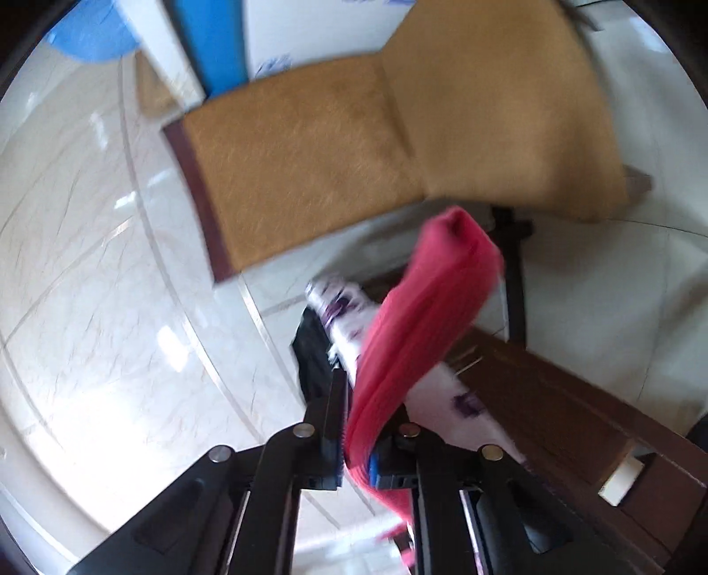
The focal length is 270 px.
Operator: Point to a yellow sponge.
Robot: I can't spot any yellow sponge.
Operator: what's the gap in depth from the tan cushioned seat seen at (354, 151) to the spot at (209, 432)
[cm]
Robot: The spot at (209, 432) is more remote from the camera than the tan cushioned seat seen at (354, 151) by 22 centimeters.
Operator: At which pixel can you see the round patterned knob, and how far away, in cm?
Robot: I can't spot any round patterned knob.
